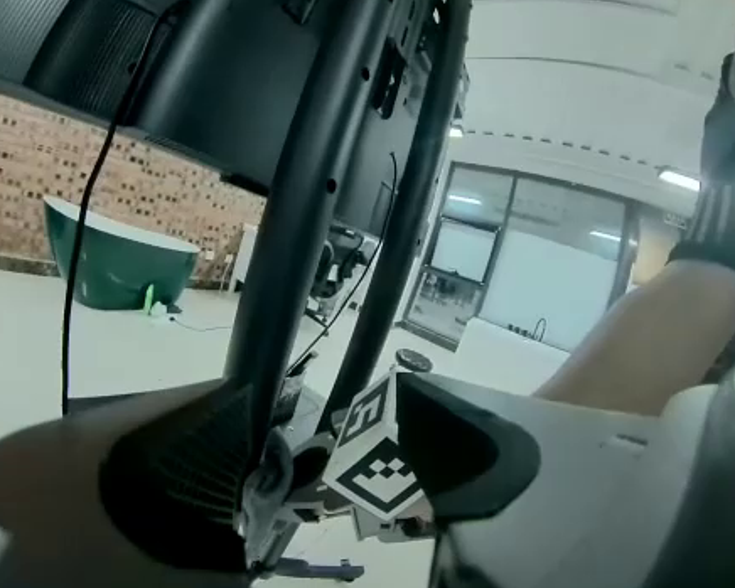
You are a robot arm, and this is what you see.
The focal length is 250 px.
The spot at pixel [477, 324] sits 10.9 feet from the camera.
The z-distance from the camera to the spot at pixel [297, 83] is 0.6 feet.
The camera sees the spot at pixel [422, 339] at a depth of 12.7 feet.
Seen from the camera, the spot at pixel [155, 229] lies at a depth of 5.9 feet.
Comparing the spot at pixel [327, 363] and the spot at pixel [467, 117], the more distant object is the spot at pixel [467, 117].
The spot at pixel [550, 196] sits 10.1 feet from the camera.
